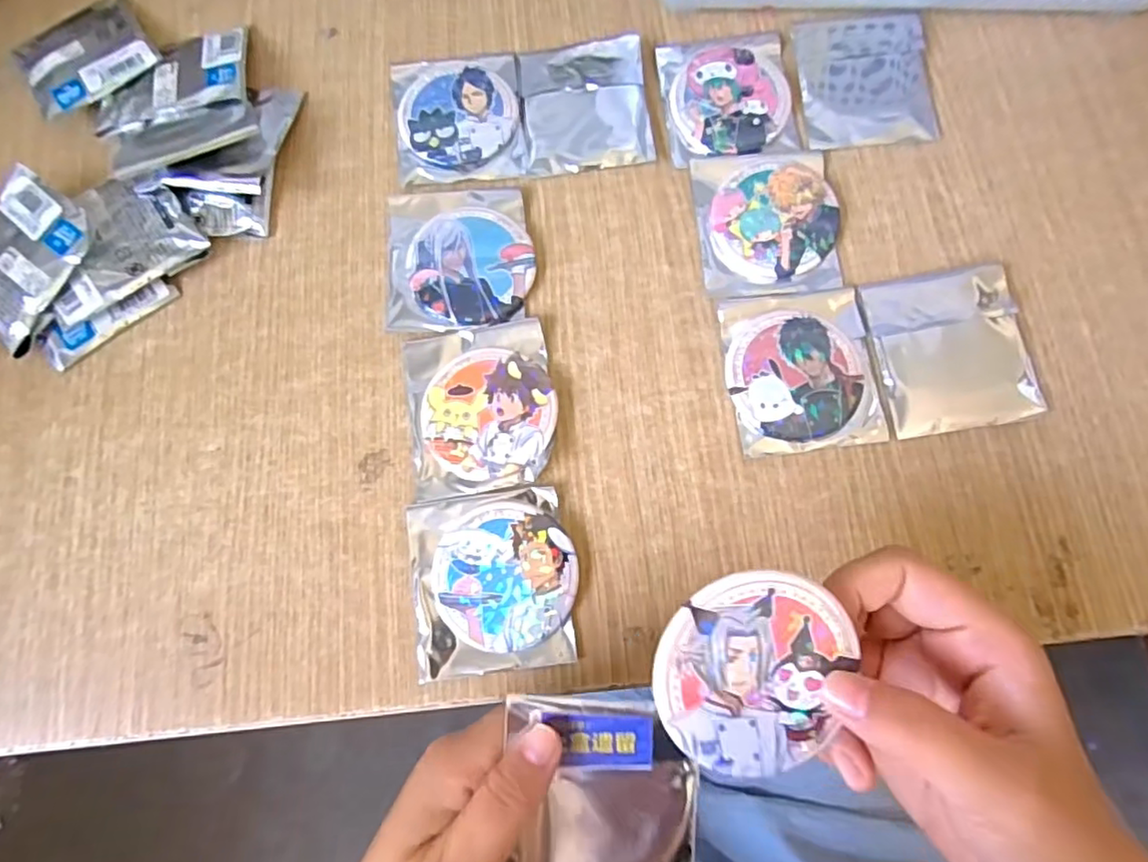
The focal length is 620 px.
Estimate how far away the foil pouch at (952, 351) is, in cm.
29.8
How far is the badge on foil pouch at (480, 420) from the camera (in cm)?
29.5
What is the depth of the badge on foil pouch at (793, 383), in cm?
29.7
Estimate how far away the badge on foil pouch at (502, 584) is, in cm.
27.5
